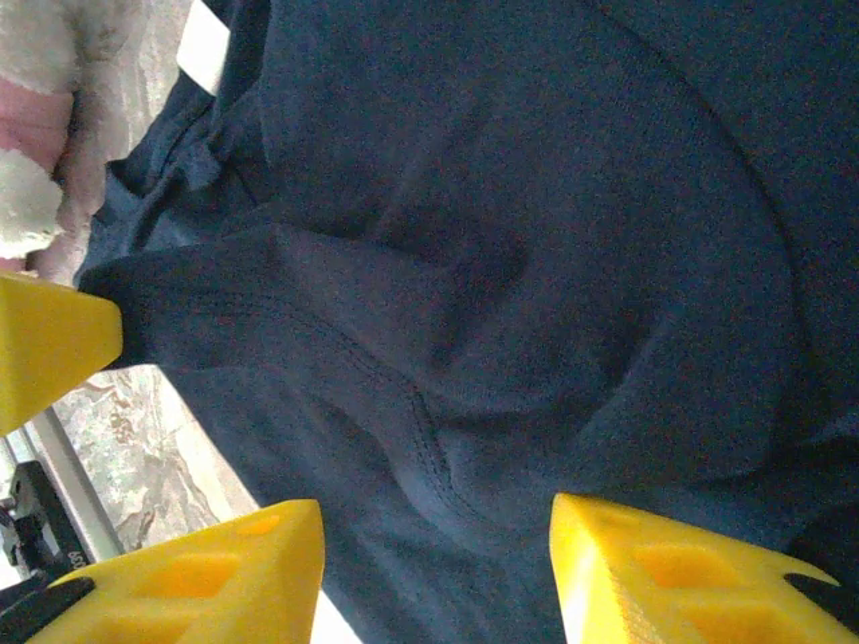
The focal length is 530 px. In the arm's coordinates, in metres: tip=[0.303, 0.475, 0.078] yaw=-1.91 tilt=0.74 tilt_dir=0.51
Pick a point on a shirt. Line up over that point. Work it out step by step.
Shirt: pixel (430, 443)
Going straight down, the gripper lands at: (497, 488)
Gap right in the image ≈ -0.022 m
Gap up in the image ≈ 0.006 m
Image right, in the arm's axes = (cos(yaw), sin(yaw)) = (cos(-1.91), sin(-1.91)) = (-0.333, -0.943)
Image up, in the arm's axes = (-sin(yaw), cos(yaw)) = (0.943, -0.333)
Move = gap right × image right + gap up × image up = -0.022 × (-0.333, -0.943) + 0.006 × (0.943, -0.333) = (0.013, 0.019) m
Goal = tip + move = (0.303, 0.475) + (0.013, 0.019) = (0.316, 0.494) m
Distance to move = √(0.013² + 0.019²) = 0.023 m
Lined up before moving (within 0.02 m)? 0.023 ≥ 0.02, so no
